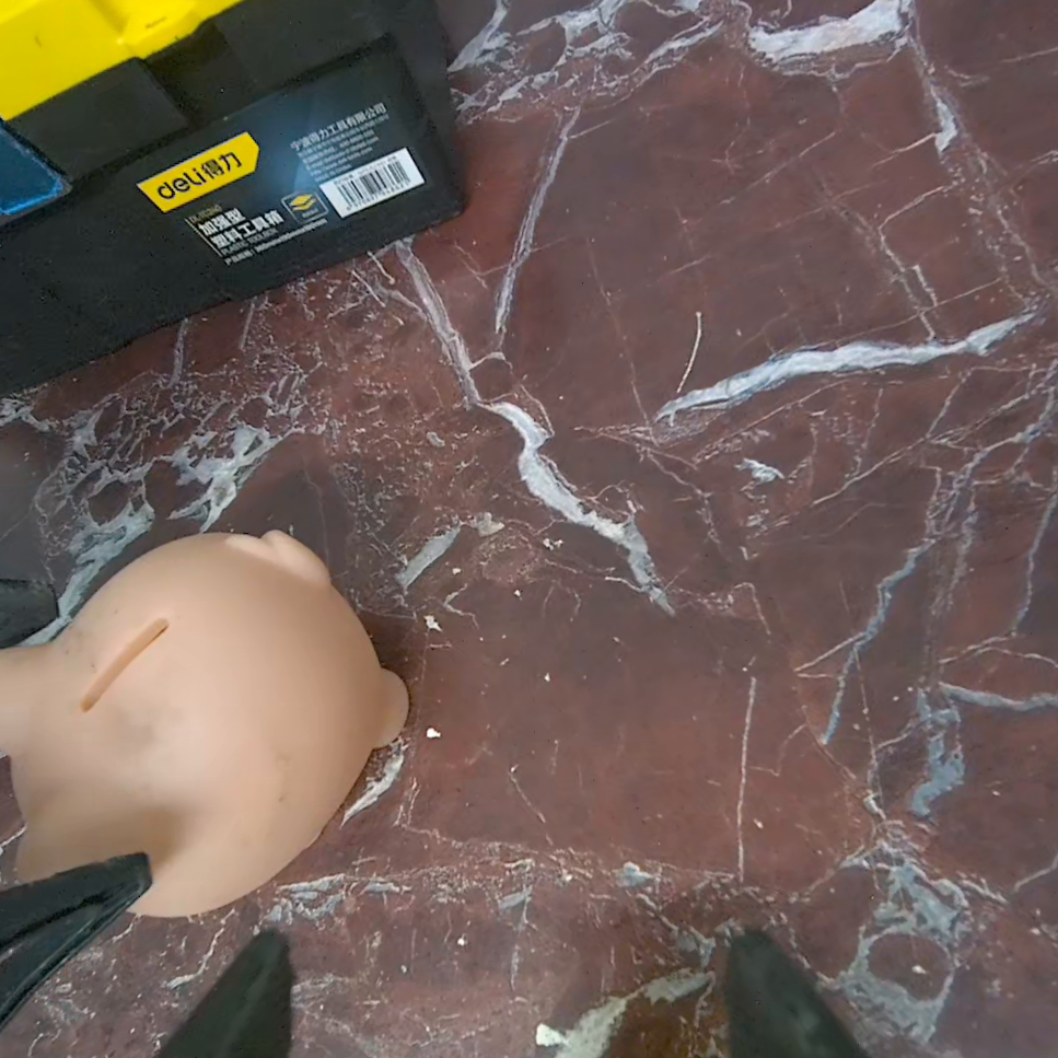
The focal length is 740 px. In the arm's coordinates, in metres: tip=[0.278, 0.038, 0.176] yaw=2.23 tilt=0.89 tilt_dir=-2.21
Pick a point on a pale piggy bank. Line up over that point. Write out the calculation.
Pale piggy bank: at (195, 719)
Going straight down, the gripper lands at: (664, 908)
Offset right in the picture ≈ -0.115 m
Offset up in the picture ≈ 0.046 m
Picture right, in the arm's axes = (cos(yaw), sin(yaw)) = (cos(2.23), sin(2.23)) = (-0.612, 0.790)
Picture up, in the arm's axes = (-sin(yaw), cos(yaw)) = (-0.790, -0.612)
Move = offset right * picture right + offset up * picture up = -0.115 * (-0.612, 0.790) + 0.046 * (-0.790, -0.612) = (0.034, -0.119) m
Goal = tip + move = (0.278, 0.038) + (0.034, -0.119) = (0.312, -0.081) m
Distance to move = sqrt(0.034^2 + (-0.119)^2) = 0.124 m
Already lined up (within 0.02 m)? 0.124 >= 0.02, so no
